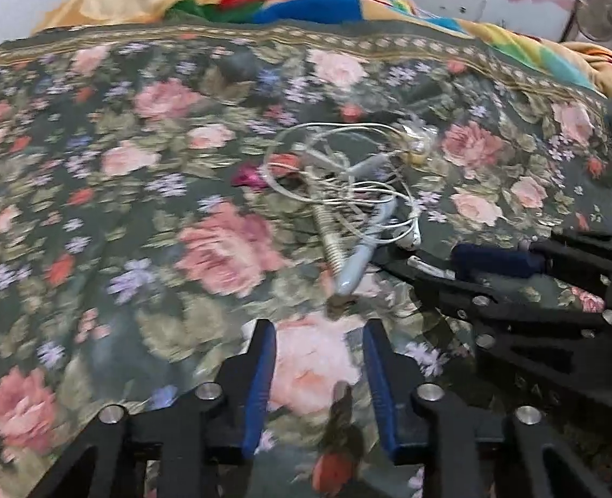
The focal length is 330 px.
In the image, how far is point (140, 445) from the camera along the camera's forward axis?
2.47 inches

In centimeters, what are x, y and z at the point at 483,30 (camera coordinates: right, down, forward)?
(23.4, -29.4, 32.5)

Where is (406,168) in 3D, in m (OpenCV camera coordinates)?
(0.076, -0.061, 0.236)

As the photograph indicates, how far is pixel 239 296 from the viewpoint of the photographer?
0.529 feet

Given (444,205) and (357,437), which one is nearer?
(357,437)

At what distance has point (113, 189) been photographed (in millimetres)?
199

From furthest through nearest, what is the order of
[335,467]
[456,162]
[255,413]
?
[456,162]
[335,467]
[255,413]

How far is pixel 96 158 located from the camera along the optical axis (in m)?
0.22

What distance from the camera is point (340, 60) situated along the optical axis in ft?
0.88

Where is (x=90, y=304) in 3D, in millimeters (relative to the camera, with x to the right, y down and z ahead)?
(-115, 29, 147)

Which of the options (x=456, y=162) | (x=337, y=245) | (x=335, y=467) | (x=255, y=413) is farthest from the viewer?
(x=456, y=162)

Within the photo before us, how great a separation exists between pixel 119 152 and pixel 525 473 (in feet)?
0.94

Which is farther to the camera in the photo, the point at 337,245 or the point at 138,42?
the point at 138,42

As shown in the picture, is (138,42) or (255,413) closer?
(255,413)

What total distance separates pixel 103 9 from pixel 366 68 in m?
0.40

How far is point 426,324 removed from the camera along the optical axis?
16.2 centimetres

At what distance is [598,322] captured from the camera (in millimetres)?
86

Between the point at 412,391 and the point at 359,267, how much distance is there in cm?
8.5

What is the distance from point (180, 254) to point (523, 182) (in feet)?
0.89

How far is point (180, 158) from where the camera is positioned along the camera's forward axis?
218 millimetres

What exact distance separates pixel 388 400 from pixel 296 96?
245 mm

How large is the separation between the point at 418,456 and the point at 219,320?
11.2 centimetres

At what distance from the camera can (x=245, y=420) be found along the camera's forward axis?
0.07 metres
